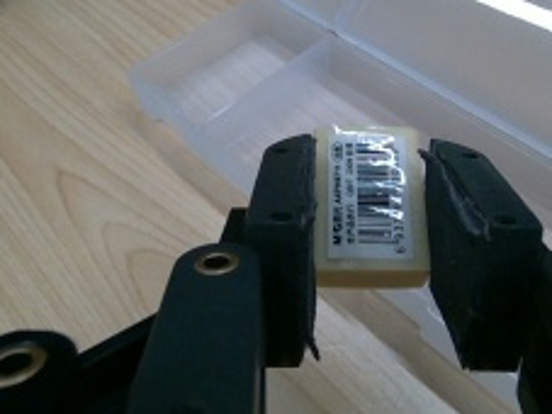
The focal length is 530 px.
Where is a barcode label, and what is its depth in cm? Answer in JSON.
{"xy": [368, 220], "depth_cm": 9.8}
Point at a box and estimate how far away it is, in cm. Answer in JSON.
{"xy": [448, 18], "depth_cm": 19.9}
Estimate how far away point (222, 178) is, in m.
0.192
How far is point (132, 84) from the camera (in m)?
0.204
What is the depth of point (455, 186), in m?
0.088
